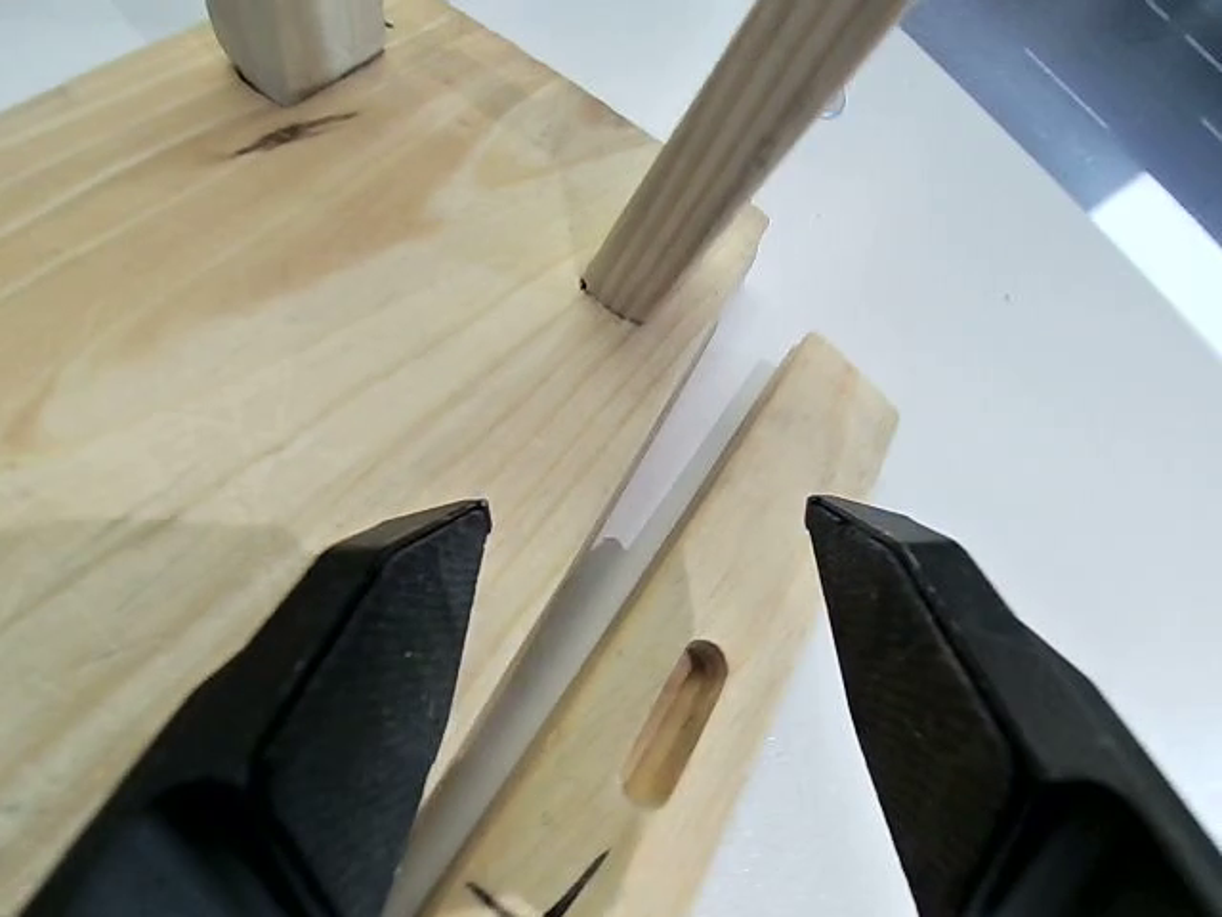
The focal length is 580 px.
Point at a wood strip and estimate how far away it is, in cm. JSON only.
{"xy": [604, 797], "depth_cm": 10.2}
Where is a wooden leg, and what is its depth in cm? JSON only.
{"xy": [795, 48], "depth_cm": 10.3}
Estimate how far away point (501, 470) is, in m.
0.13
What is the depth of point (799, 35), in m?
0.10
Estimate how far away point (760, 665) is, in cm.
12.3
